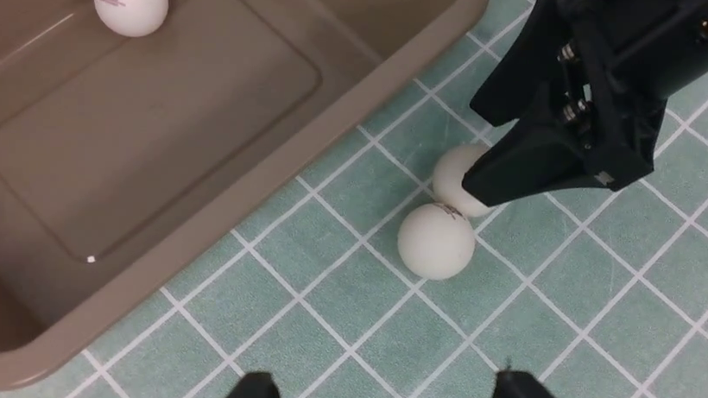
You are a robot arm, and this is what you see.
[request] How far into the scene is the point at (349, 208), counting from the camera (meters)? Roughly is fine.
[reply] about 0.43 m
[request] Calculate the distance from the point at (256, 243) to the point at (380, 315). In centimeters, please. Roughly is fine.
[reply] about 8 cm
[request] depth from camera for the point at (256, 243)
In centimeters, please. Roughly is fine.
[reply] about 41 cm
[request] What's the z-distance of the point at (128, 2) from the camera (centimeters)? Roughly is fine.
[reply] about 43 cm
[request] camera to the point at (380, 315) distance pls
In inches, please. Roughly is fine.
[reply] about 16 in
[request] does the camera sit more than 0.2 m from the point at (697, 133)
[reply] yes
